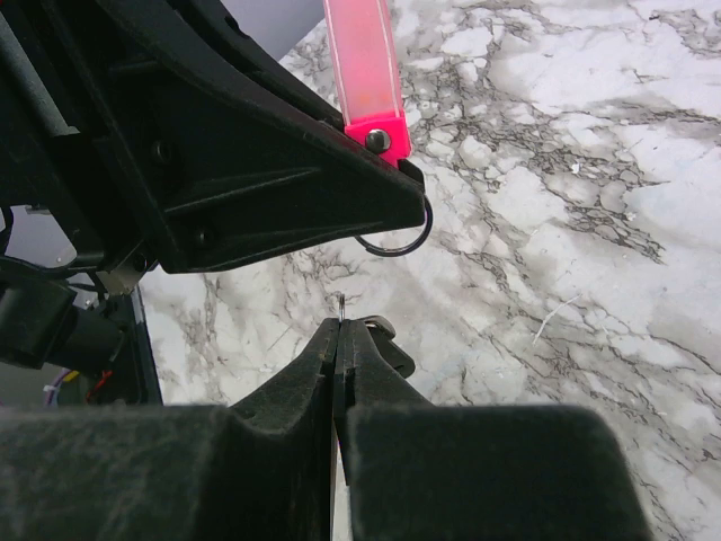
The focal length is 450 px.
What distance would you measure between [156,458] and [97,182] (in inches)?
4.61

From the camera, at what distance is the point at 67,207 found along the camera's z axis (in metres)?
0.120

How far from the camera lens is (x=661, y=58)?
1.053ft

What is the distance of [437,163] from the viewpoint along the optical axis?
38.3cm

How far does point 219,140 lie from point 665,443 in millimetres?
248

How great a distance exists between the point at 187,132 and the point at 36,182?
0.135 ft

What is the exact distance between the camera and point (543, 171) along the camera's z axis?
1.075 ft

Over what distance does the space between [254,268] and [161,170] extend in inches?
12.52

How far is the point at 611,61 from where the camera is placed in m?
0.342

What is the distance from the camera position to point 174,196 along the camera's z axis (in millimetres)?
133

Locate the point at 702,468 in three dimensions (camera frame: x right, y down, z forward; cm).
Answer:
(16.3, 9.4, 21.0)

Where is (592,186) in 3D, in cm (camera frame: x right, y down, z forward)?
(15.8, -5.9, 30.3)

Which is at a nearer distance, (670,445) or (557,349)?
(670,445)

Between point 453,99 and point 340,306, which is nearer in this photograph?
point 340,306

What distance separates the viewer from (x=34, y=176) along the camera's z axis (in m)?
0.115

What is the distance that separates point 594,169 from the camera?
308mm

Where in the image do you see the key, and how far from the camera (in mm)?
(341,304), 359 mm

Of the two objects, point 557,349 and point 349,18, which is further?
point 557,349

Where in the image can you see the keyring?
(363, 68)
